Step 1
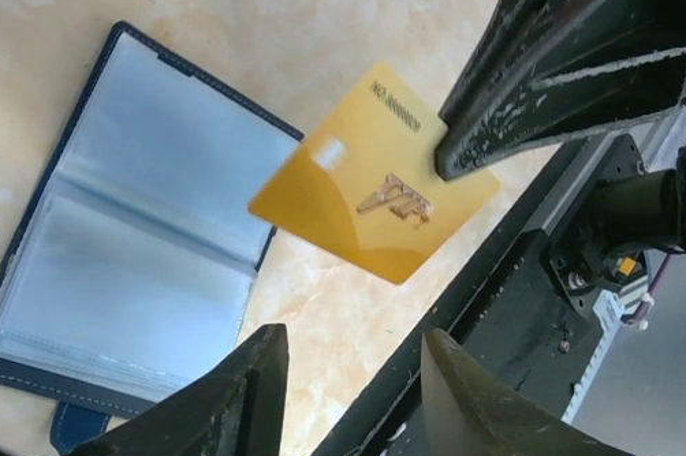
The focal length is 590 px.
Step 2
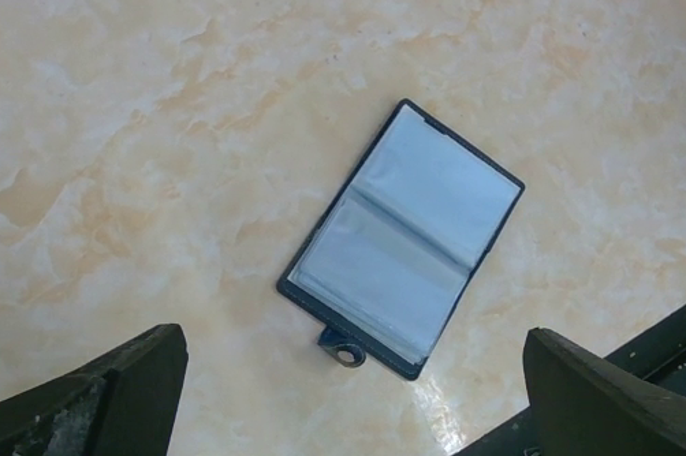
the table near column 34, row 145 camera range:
0.33 m
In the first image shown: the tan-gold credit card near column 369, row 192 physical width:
0.05 m
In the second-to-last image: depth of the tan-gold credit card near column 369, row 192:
0.18 m
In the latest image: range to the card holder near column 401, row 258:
0.37 m
